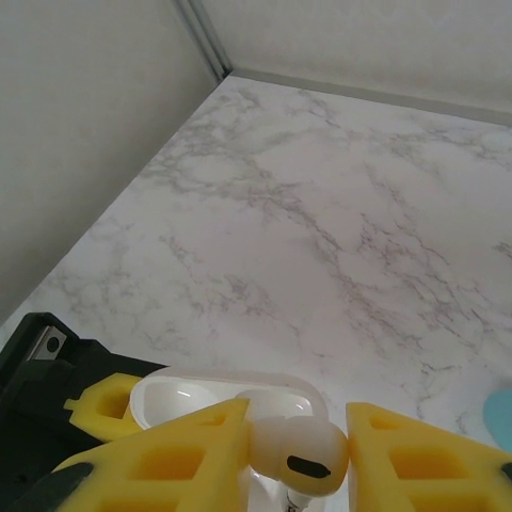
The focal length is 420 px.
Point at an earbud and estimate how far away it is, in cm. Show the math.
Position in the image: (298, 450)
Opposite edges: (251, 464), (347, 464)
Span in pixels = 347 - 251 = 96 px
Physical span ≈ 2.0 cm
Depth = focal length * physical span / span in pixels = 420 * 2.0 / 96 = 8.8 cm
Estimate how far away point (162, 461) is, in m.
0.071
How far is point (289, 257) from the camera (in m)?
0.511
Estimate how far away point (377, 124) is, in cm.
58.4
